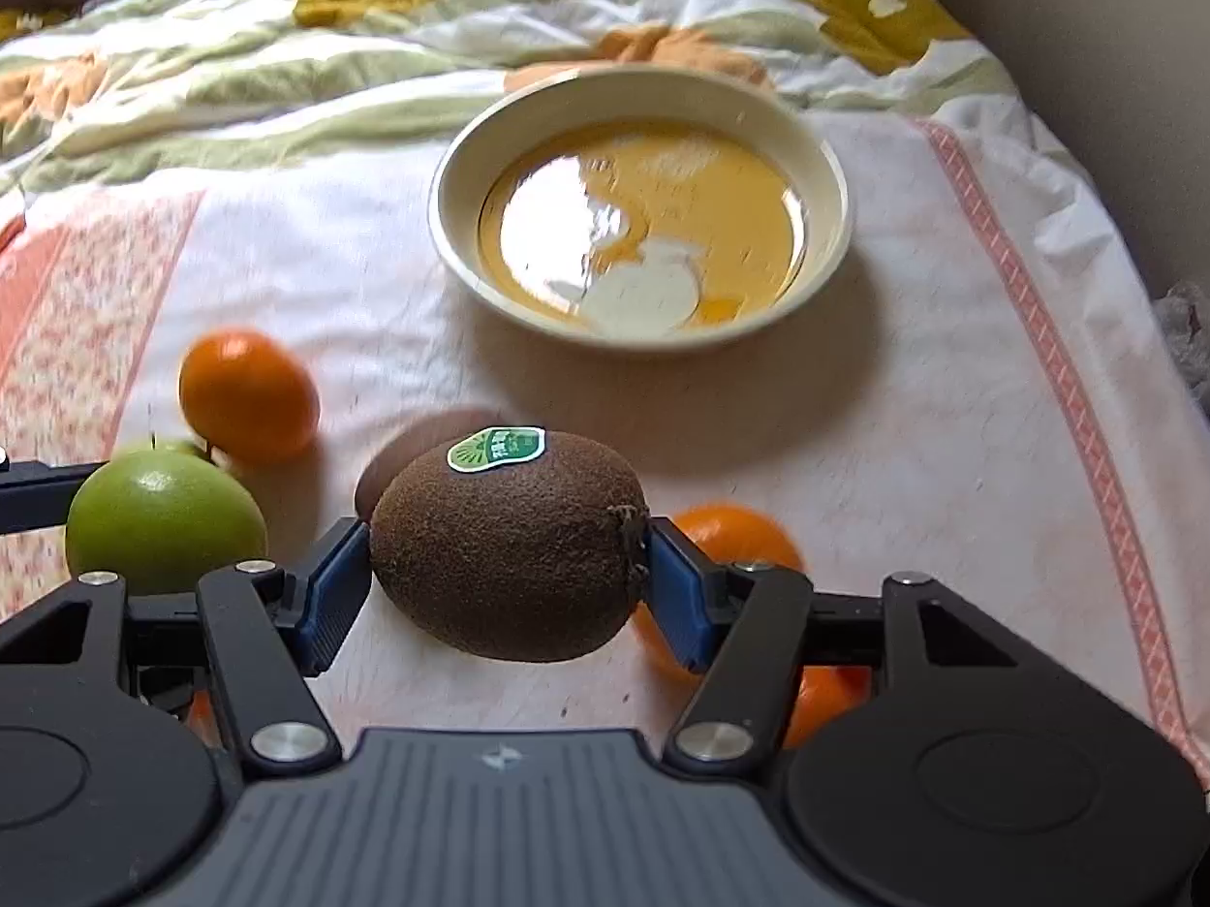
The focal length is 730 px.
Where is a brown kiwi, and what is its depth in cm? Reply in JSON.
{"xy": [517, 563], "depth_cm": 11.9}
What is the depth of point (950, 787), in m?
0.04
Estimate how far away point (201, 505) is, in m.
0.16
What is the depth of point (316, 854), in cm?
4.3
